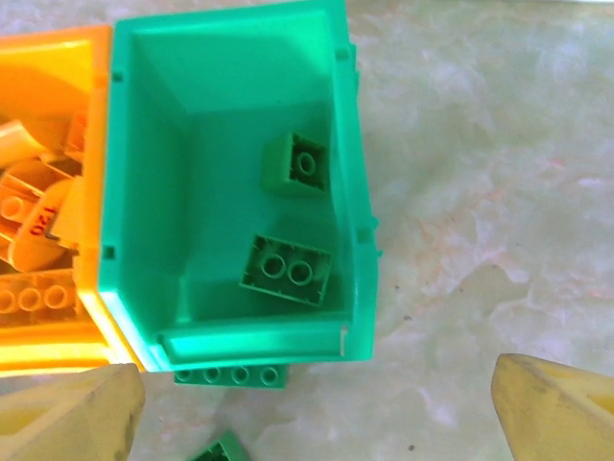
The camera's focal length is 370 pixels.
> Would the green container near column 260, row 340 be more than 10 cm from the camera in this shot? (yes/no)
yes
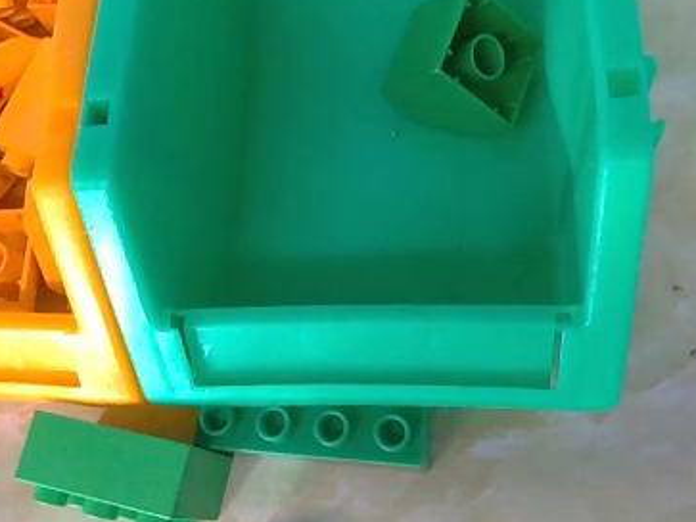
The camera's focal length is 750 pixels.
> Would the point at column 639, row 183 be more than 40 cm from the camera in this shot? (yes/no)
no
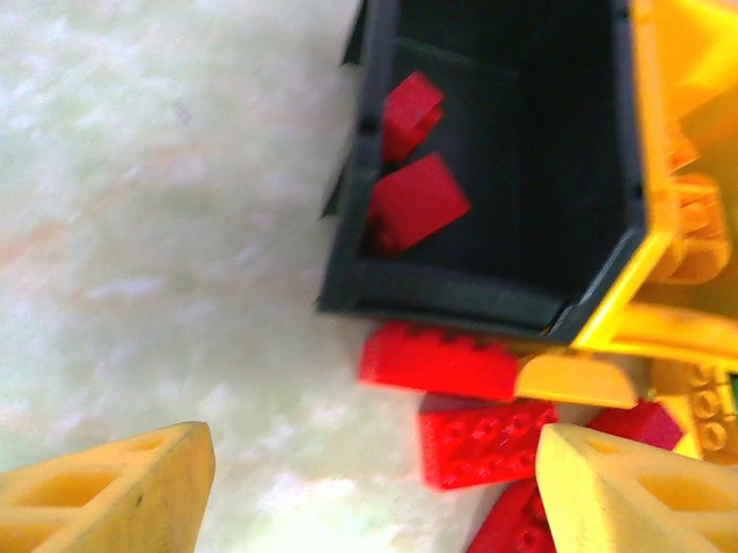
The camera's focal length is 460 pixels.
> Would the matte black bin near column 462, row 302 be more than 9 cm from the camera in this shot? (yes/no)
yes
